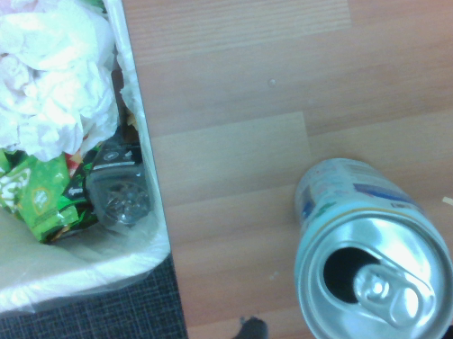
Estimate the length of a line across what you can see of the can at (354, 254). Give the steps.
True size ~ 5.3 cm
Endpoints: (297, 254), (448, 254)
Size in pixels = 448 - 297 = 151 px
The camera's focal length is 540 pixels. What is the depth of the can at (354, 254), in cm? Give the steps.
Distance from the camera = focal length * true size / size in pixels = 540 * 5.3 / 151 = 19.0 cm
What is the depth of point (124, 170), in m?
0.482
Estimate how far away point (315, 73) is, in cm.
33.2
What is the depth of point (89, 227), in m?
0.505
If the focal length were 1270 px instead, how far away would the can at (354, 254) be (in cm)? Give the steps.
Distance from the camera = focal length * true size / size in pixels = 1270 * 5.3 / 151 = 44.6 cm
